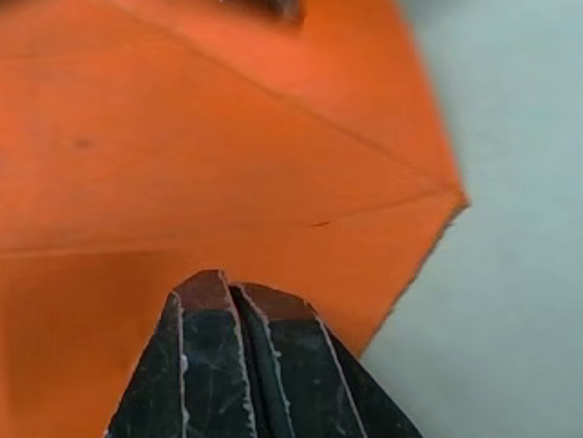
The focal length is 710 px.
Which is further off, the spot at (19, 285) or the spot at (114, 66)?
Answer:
The spot at (114, 66), it's more distant.
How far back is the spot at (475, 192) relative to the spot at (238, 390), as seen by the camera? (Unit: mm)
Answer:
Roughly 50 millimeters.
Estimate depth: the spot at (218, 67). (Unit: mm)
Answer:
It's roughly 132 millimeters from the lens.
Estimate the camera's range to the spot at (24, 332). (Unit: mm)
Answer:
The depth is 95 millimeters.
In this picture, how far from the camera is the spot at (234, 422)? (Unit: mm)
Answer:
The depth is 65 millimeters.
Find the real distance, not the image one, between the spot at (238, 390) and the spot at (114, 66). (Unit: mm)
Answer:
It's about 78 millimeters.
